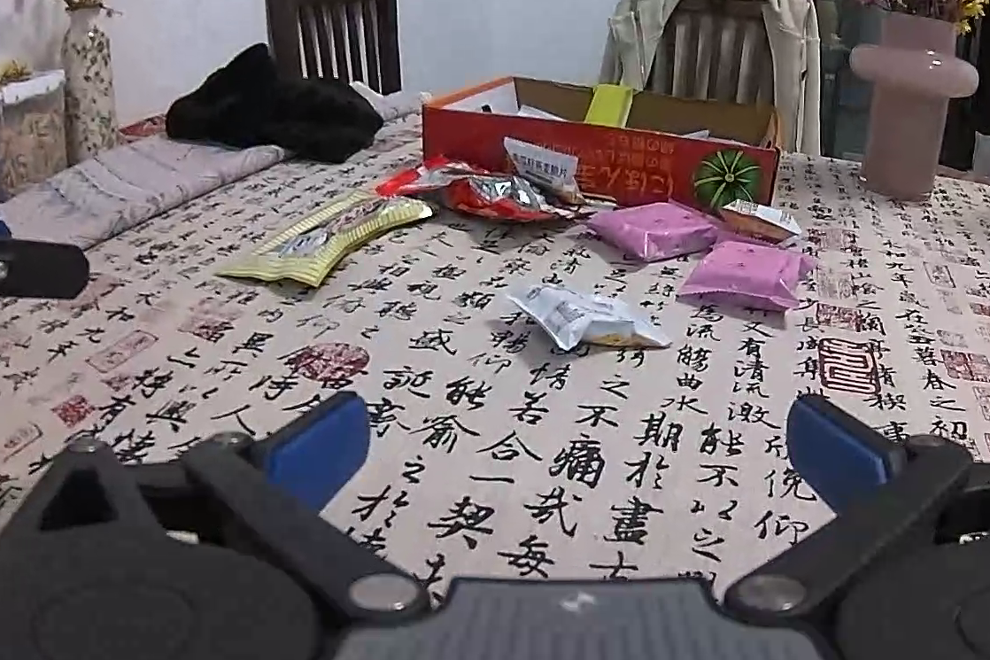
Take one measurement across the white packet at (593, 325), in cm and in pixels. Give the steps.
Actual size ≈ 8.3 cm
Endpoints: (519, 307), (668, 344)
Apparent size = √((668 - 519)² + (344 - 307)²) = 154 px
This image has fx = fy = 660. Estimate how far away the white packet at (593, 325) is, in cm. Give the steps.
Depth = focal length · actual size / apparent size = 660 · 8.3 / 154 = 35.6 cm
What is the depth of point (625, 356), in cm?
34.3
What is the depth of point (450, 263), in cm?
43.5
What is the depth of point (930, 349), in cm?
35.7
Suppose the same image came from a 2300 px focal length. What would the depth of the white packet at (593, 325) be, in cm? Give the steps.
Depth = focal length · actual size / apparent size = 2300 · 8.3 / 154 = 124.0 cm
